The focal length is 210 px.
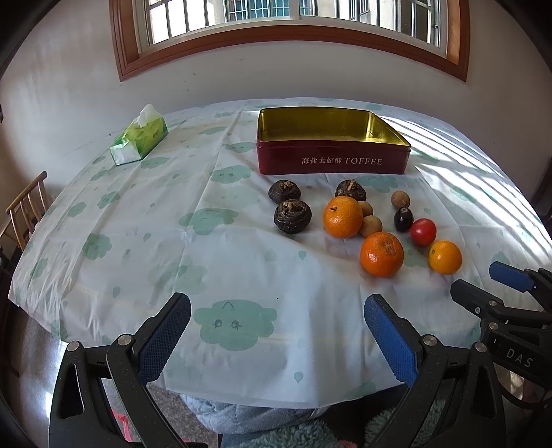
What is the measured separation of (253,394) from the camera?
0.121 metres

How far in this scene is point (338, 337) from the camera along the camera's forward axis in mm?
143

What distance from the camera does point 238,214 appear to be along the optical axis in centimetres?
24.1

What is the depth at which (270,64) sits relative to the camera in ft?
1.959

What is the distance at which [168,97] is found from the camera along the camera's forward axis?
2.204ft

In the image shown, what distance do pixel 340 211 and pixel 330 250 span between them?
0.039 m

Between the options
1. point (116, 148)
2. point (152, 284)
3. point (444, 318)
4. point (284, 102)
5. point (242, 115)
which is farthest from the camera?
point (284, 102)

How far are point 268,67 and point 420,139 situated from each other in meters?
0.580

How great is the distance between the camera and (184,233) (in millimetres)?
223

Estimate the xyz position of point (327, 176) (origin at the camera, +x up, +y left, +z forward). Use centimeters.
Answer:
(7.9, -7.0, 28.4)

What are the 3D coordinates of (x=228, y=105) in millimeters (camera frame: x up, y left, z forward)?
(406, 153, 574)

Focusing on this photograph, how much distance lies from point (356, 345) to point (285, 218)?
0.435 feet

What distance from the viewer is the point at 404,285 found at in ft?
0.557

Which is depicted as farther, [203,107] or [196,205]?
[203,107]

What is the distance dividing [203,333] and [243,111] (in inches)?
22.20

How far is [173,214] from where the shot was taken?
0.807 feet

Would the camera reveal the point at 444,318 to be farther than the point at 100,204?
No
